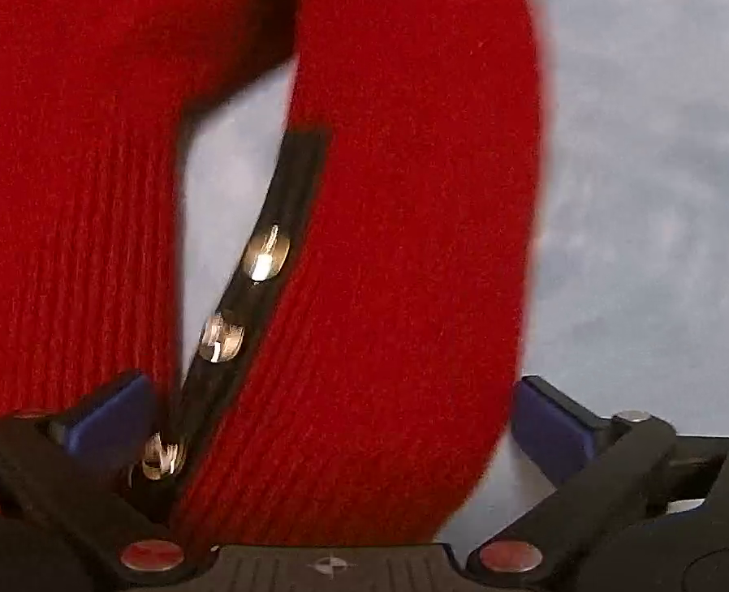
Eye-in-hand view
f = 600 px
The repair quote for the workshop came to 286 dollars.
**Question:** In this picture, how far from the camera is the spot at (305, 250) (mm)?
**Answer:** roughly 166mm

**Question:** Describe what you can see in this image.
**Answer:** A gripper with blue pads reaches around part of a red knitted garment with a black strip of shiny gold-coloured buttons, lying on a pale bluish-grey surface.

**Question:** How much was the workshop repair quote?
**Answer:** 286 dollars

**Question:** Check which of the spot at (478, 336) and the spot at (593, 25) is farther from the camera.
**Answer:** the spot at (593, 25)

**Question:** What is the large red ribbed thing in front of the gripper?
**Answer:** It is a knitted garment, probably a sweater.

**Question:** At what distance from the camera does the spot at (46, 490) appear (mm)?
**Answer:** roughly 70mm

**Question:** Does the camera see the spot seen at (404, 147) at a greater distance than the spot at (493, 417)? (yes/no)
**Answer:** yes

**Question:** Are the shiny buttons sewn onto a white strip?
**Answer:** No, the strip is black.

